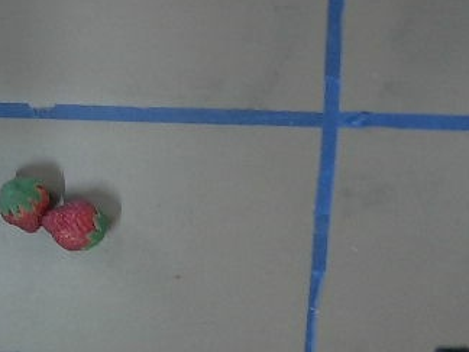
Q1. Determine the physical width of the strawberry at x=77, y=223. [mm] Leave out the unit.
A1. 32

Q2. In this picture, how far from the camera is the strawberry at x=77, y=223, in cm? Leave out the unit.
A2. 40.7

